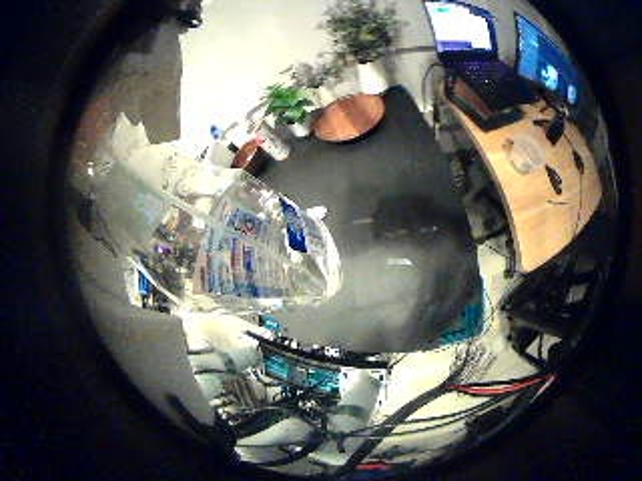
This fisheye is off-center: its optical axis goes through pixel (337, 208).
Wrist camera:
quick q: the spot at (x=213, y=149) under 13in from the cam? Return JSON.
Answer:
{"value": false}
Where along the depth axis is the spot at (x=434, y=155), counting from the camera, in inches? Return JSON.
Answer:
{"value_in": 14.3}
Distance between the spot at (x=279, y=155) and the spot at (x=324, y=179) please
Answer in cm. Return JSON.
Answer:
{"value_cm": 23.6}
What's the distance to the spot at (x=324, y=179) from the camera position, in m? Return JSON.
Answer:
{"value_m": 0.461}
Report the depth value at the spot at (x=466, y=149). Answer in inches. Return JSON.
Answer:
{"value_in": 36.0}
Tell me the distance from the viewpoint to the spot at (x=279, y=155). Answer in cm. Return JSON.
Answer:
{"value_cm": 55.0}
